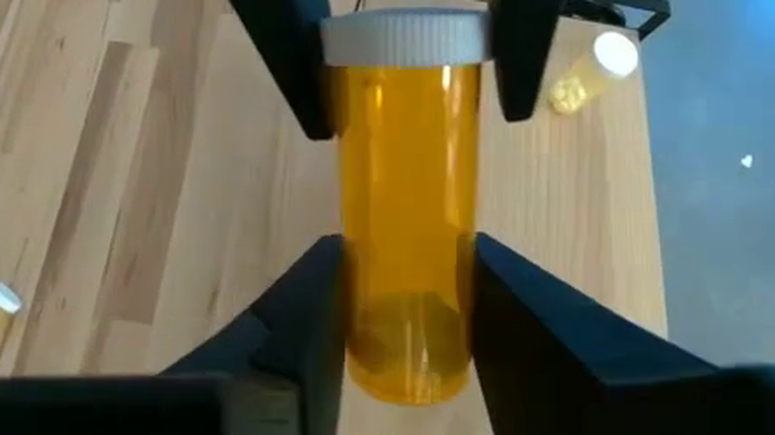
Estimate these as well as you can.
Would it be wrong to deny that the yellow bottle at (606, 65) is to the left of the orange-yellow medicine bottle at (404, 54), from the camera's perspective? No
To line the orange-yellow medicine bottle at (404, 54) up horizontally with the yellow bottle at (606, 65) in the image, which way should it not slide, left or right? Left
